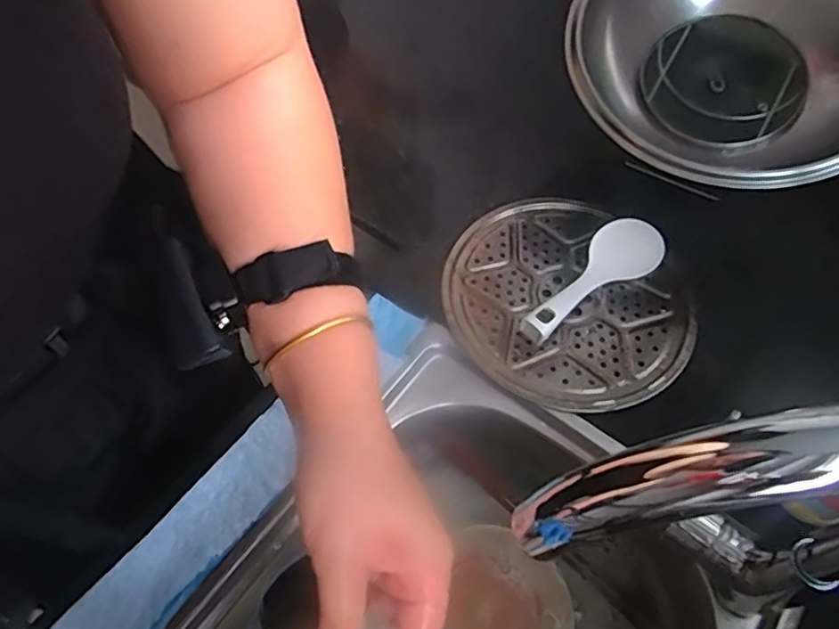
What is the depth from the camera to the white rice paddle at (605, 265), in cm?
60.5
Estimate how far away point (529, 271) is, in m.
0.598
